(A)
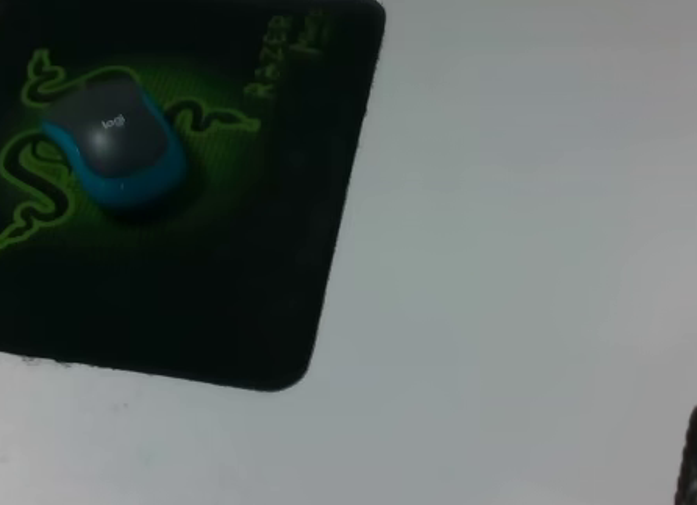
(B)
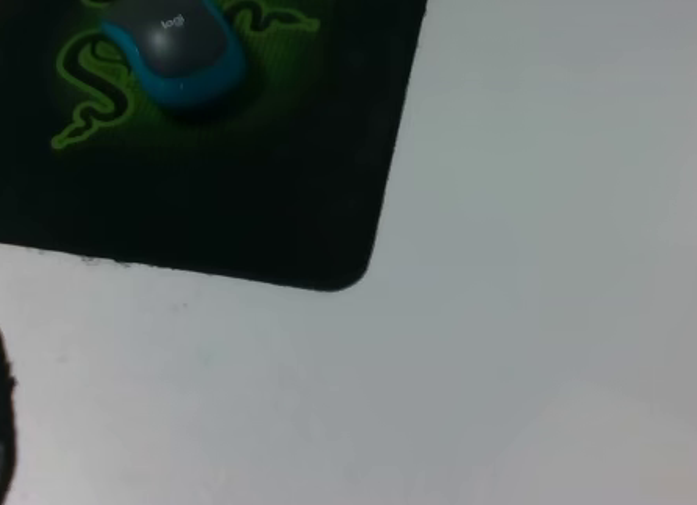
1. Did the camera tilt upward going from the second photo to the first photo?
yes
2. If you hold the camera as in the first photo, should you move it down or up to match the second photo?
down
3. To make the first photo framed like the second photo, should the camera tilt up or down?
down
